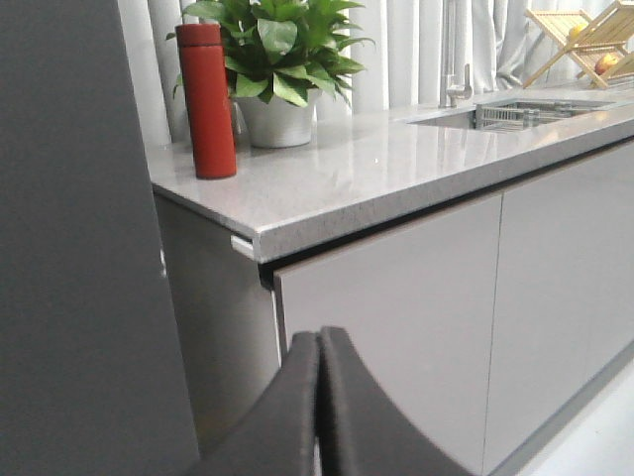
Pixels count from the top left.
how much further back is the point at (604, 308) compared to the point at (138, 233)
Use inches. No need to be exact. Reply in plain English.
The depth offset of the point at (604, 308) relative to the point at (138, 233) is 37 in.
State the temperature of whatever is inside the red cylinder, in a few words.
Can't tell from the photo
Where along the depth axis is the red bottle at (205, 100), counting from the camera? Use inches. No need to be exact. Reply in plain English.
In camera coordinates, the red bottle at (205, 100) has a depth of 30 in.
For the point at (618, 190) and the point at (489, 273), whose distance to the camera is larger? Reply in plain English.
Comparing how far the point at (618, 190) and the point at (489, 273) are from the camera, the farther is the point at (618, 190).
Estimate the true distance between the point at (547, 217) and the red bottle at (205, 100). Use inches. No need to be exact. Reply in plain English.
The vector from the point at (547, 217) to the red bottle at (205, 100) has a length of 29 in.
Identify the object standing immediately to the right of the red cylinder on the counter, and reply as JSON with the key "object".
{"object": "potted plant"}
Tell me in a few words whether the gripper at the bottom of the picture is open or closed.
It looks closed
